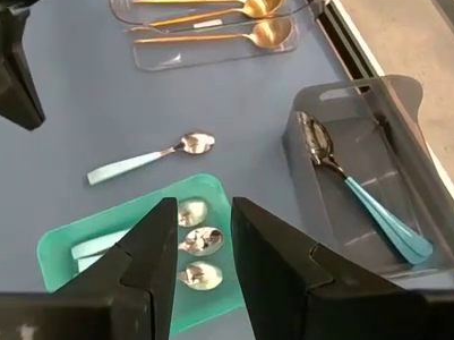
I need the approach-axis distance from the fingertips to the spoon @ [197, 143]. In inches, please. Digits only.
12.6

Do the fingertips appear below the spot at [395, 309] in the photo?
No.

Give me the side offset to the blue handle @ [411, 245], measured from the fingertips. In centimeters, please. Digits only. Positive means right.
+23.5

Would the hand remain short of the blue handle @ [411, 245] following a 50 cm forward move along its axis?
No.

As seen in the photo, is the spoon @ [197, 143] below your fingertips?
No.

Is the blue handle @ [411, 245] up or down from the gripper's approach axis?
down

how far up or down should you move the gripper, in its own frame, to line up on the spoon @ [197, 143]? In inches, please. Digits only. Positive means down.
+3.5

